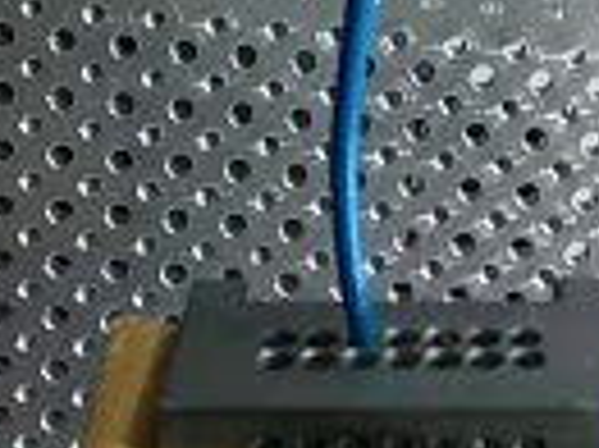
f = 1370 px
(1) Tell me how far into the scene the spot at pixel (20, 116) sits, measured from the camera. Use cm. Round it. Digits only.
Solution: 47
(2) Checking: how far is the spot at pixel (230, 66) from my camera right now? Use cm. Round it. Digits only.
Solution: 46
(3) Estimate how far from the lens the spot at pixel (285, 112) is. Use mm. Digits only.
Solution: 464
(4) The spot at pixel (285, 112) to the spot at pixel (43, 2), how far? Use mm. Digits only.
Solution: 87
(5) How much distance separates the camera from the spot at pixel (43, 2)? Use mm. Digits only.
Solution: 455
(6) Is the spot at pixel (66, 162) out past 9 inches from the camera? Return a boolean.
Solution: True
